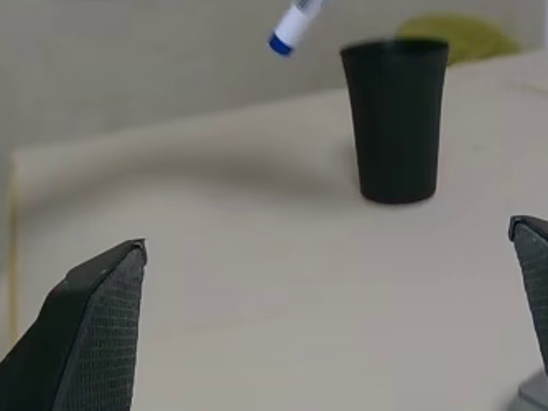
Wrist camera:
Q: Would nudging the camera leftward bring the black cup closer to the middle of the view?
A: No.
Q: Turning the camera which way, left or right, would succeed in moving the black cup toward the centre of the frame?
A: Right.
